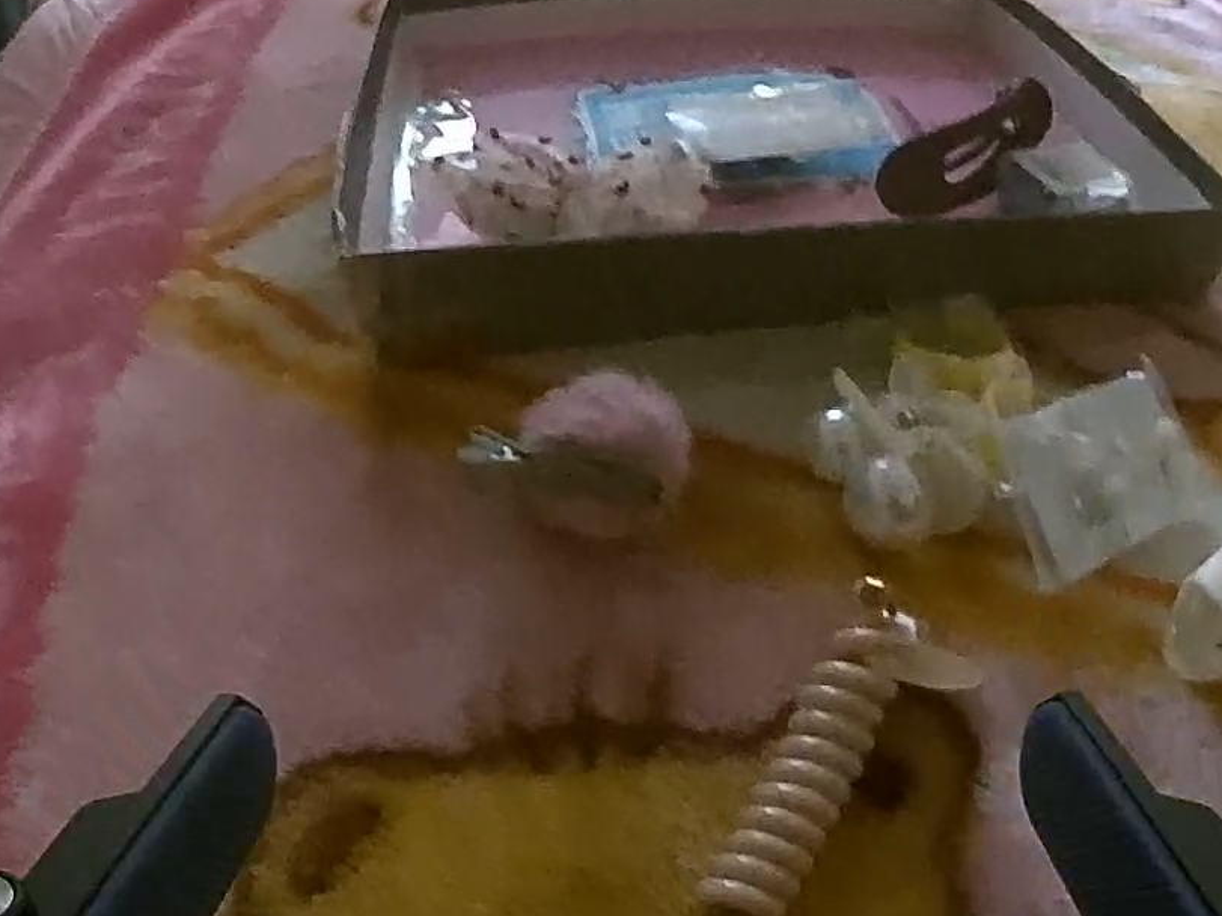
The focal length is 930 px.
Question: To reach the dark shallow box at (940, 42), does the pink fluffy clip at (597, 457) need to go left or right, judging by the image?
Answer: right

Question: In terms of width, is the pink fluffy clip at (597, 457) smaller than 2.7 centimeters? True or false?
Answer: false

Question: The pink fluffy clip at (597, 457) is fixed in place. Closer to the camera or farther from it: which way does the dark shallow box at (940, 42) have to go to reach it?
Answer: closer

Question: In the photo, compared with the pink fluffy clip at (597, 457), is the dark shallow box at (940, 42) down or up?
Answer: up

